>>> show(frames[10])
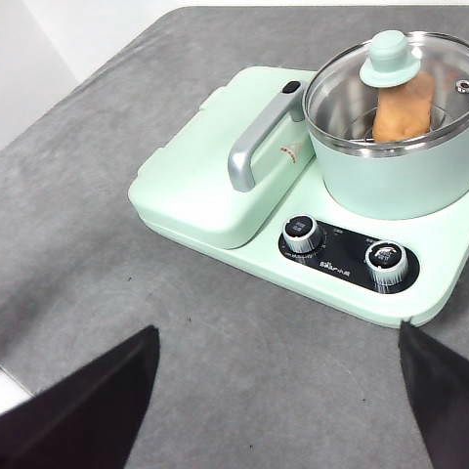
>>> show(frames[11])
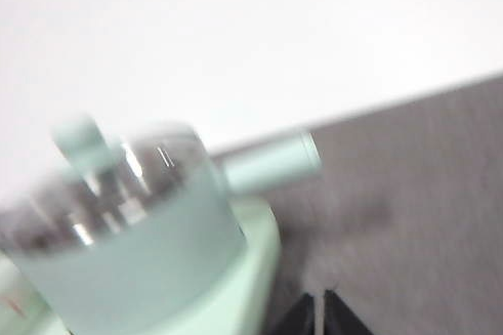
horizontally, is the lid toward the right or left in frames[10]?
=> right
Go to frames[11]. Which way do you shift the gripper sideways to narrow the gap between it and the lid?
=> left
